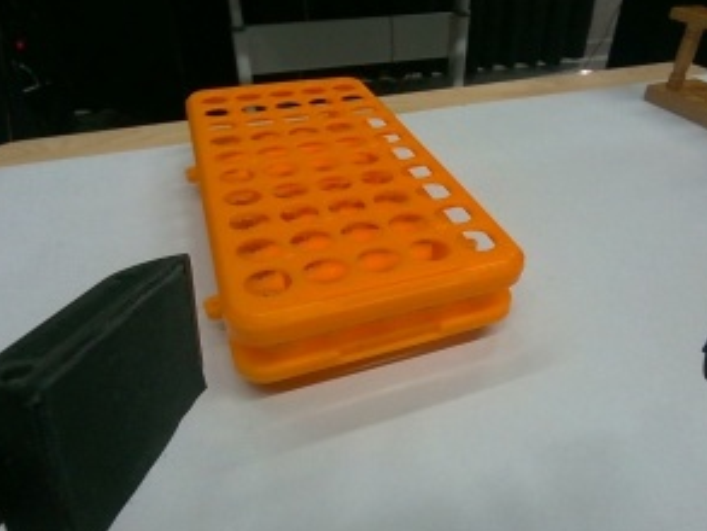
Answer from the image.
range to pixel column 507, row 409: 21 centimetres
sensor-to-orange rack at column 343, row 240 distance: 23 centimetres
pixel column 314, row 199 range from camera: 26 centimetres
pixel column 104, row 174 distance from viewpoint: 38 centimetres
pixel column 457, row 3 depth value: 173 centimetres
3D distance between the orange rack at column 343, row 240 and pixel column 314, row 199: 4 centimetres
depth order pixel column 228, row 399 vs pixel column 630, row 512 - farther: pixel column 228, row 399
